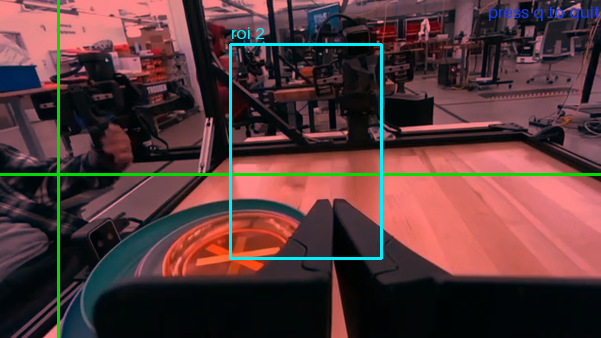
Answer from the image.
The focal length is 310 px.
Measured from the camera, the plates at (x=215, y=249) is 36 cm away.
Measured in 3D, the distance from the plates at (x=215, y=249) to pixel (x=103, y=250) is 16 cm.
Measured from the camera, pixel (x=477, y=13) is 433 cm away.
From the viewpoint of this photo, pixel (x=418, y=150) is 71 cm away.
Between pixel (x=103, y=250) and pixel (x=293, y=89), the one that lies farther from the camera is pixel (x=293, y=89).
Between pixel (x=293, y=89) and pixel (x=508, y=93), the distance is 351 cm.
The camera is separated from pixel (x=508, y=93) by 397 cm.
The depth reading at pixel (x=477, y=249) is 36 cm.
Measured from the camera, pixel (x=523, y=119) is 307 cm away.
